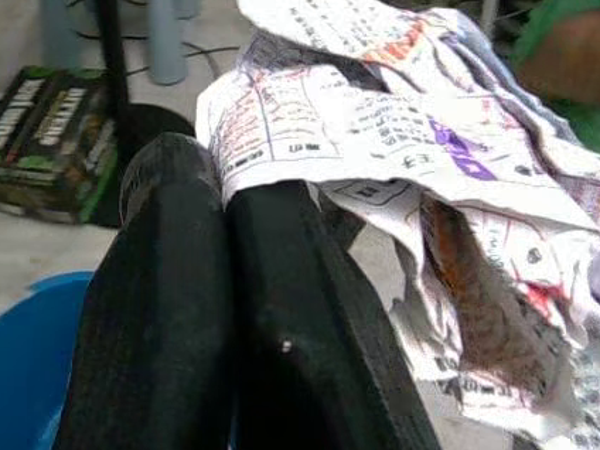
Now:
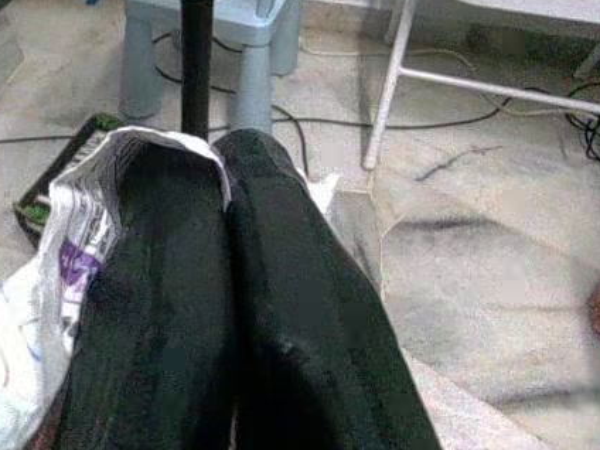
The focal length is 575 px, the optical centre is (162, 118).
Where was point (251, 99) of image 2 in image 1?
[161, 33]
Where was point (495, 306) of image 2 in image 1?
hidden
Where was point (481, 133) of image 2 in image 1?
hidden
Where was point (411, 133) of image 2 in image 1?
hidden
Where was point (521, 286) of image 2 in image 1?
hidden
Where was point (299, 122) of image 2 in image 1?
[209, 53]
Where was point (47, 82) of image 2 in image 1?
out of view
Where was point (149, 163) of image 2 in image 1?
on the gripper
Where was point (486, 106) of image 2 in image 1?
hidden
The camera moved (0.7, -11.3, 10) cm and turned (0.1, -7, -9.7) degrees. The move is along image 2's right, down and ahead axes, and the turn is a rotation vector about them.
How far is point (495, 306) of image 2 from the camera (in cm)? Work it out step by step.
In image 1: hidden, so can't triangulate
Estimated depth: about 84.8 cm
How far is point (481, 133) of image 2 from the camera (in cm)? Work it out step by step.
In image 1: hidden, so can't triangulate
Estimated depth: about 107.2 cm
